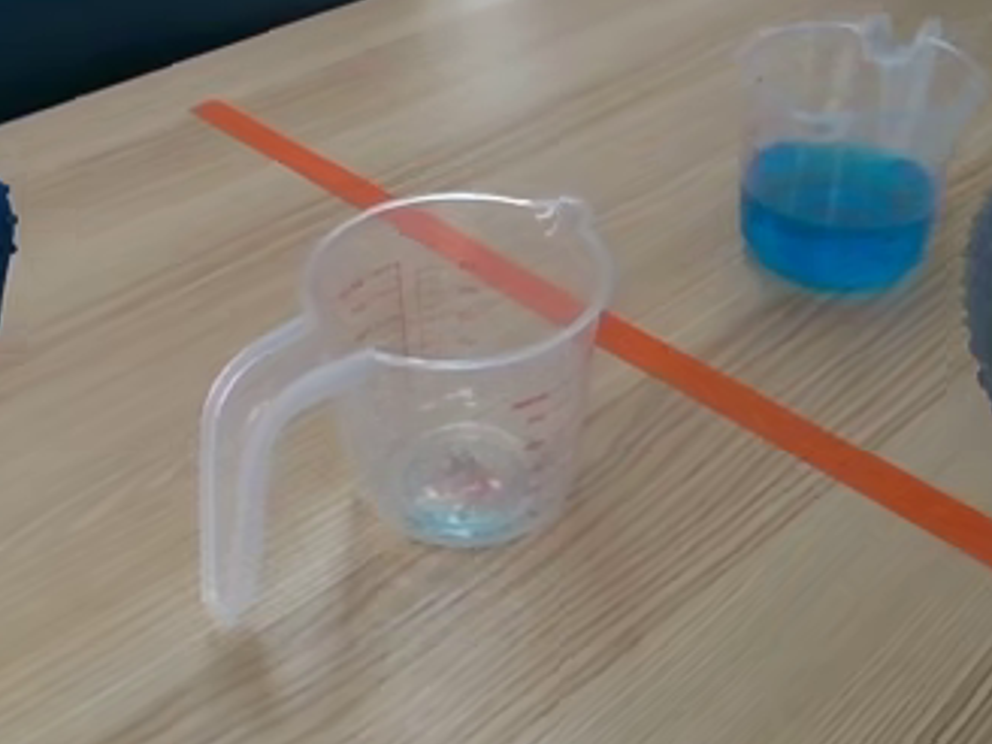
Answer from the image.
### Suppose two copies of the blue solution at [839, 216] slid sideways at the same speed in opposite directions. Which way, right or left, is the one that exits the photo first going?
right

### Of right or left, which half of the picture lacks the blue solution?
left

